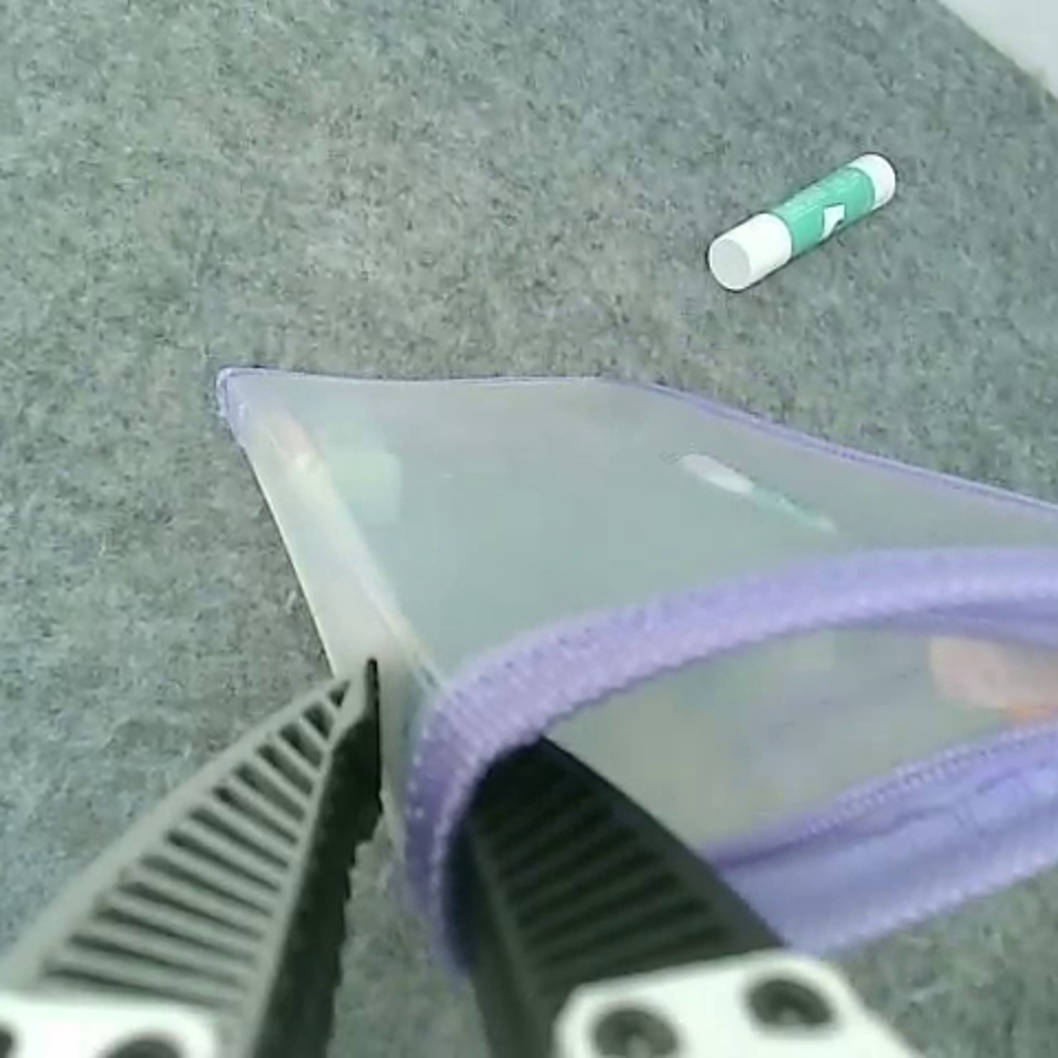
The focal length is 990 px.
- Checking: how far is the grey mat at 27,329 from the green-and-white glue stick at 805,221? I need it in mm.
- Best guess: 269 millimetres.
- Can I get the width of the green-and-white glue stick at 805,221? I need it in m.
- About 0.020 metres.
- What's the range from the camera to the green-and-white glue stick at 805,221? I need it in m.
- Estimated at 0.368 metres.
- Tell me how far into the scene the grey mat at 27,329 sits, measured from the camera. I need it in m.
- 0.279 metres or so.
